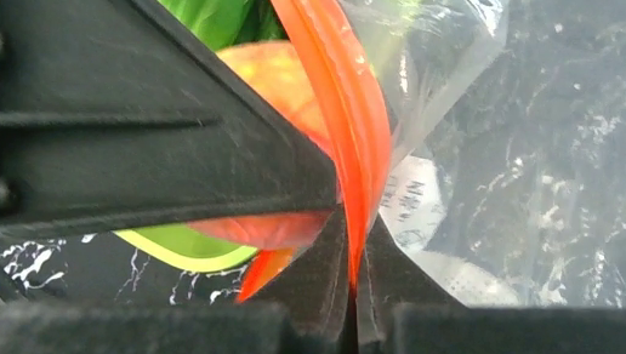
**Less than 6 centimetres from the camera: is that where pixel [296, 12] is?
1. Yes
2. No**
2

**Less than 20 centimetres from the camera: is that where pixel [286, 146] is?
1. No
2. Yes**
2

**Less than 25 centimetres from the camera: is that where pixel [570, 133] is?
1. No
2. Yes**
1

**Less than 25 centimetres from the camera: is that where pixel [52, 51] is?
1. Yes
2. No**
1

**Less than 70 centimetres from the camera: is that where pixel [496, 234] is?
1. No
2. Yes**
2

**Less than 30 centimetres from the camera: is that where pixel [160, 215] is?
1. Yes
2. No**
1

